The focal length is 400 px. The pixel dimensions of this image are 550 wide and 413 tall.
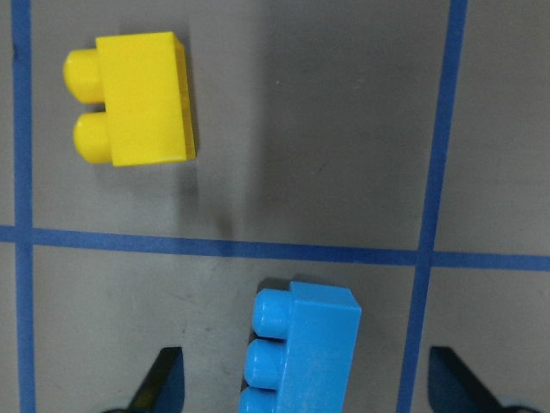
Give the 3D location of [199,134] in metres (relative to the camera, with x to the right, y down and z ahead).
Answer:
(-0.043, -0.041, 0.228)

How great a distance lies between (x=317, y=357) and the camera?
222mm

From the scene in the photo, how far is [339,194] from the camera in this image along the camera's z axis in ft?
0.780

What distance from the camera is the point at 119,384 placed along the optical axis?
0.820 ft

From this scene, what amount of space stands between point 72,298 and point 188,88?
5.54 inches

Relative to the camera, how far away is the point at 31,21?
215 millimetres

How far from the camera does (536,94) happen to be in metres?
0.235

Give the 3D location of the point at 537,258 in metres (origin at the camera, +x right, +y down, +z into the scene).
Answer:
(0.166, 0.033, 0.252)

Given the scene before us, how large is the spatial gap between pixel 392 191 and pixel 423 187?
18 millimetres

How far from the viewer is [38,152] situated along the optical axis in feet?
0.738

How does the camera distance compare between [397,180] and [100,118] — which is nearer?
[100,118]

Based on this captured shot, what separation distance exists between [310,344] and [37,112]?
0.647 feet

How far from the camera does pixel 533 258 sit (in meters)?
0.251

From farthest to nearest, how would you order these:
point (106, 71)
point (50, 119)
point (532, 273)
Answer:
point (532, 273) → point (50, 119) → point (106, 71)

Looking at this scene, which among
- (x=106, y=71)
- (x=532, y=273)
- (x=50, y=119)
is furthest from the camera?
(x=532, y=273)

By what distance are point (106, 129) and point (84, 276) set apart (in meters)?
0.093

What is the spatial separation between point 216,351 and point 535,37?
0.265m

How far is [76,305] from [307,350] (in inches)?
5.47

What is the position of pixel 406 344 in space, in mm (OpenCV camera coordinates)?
(84, 88, 256)

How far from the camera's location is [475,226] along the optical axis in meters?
0.246

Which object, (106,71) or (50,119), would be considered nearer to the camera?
(106,71)

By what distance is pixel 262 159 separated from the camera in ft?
0.762
